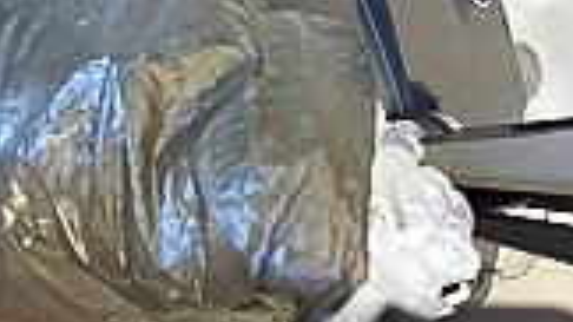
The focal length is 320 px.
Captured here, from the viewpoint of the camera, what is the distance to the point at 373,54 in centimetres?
47.3

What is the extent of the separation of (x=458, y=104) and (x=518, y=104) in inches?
4.93

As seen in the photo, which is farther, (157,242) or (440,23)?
(440,23)

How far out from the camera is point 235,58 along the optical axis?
5.55 inches

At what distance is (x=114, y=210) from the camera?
0.428 feet

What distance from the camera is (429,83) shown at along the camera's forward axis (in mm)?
492

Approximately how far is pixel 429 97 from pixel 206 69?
43.4 centimetres

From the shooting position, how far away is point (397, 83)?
47.8cm

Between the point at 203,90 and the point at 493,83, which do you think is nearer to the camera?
the point at 203,90

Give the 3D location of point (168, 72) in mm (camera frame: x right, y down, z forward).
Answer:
(-49, -37, 133)

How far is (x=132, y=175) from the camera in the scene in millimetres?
127

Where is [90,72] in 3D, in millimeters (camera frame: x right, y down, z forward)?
(-80, -36, 131)

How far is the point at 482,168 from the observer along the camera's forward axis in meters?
0.230

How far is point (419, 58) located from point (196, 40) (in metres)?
0.440

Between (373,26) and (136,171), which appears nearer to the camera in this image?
(136,171)

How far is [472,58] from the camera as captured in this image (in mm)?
519

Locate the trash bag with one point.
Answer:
[192,164]

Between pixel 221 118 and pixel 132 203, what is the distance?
0.163 feet
